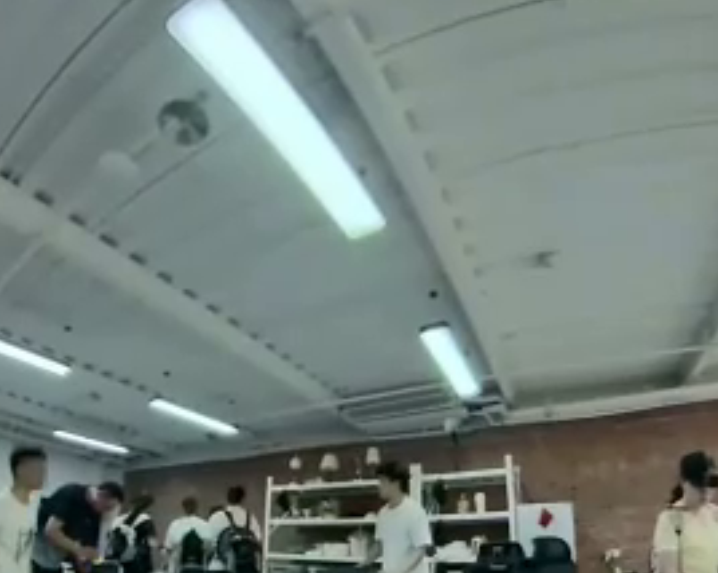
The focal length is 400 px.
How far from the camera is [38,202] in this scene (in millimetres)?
2137

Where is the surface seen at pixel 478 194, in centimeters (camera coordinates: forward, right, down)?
(225.4, 63.0, -51.5)

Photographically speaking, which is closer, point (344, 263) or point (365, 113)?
point (365, 113)

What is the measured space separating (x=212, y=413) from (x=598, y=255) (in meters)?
4.244

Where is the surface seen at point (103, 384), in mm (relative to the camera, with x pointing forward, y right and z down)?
(3956, -2816, 896)

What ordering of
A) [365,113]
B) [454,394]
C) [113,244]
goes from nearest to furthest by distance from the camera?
1. [365,113]
2. [113,244]
3. [454,394]

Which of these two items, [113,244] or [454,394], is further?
[454,394]

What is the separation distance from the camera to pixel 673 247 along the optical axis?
7.796ft

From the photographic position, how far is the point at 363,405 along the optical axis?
14.229ft

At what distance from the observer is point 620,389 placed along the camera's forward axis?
393.0 cm

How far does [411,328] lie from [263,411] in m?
2.414

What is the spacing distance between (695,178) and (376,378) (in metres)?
3.122

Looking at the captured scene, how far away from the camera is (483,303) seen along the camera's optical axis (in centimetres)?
286.4

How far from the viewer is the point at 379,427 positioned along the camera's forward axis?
445.7 cm

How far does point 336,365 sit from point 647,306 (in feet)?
8.995

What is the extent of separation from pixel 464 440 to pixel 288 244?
3014 mm

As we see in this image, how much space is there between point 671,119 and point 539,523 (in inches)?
124.61

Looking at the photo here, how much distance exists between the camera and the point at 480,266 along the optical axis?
2714mm

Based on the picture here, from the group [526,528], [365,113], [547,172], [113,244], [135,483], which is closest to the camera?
[365,113]

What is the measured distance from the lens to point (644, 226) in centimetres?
228.5

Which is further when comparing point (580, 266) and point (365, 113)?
point (580, 266)

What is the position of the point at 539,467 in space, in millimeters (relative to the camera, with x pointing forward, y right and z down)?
(3735, 1936, 1780)

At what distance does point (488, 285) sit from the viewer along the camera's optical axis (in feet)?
9.367
